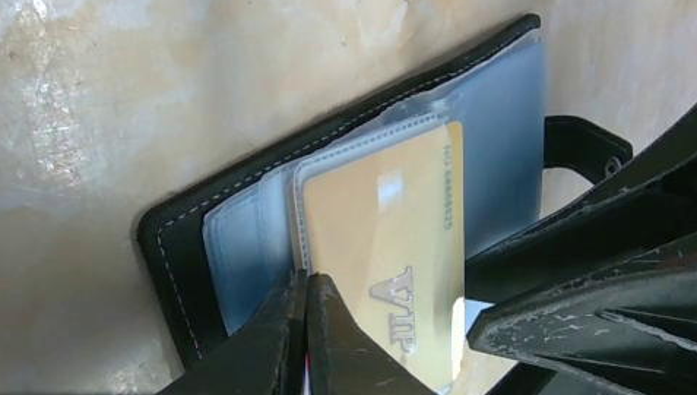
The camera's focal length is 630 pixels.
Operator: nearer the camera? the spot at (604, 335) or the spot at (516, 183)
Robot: The spot at (604, 335).
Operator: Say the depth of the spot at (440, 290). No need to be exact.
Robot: Looks like 19 cm.
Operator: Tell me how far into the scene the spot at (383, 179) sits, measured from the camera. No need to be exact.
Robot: It's roughly 16 cm from the lens.
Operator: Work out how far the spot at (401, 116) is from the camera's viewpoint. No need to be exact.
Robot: That's 16 cm.
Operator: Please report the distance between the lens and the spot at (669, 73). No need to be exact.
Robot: Close to 36 cm.
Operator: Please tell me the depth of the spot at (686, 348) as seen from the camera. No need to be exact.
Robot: Approximately 19 cm.
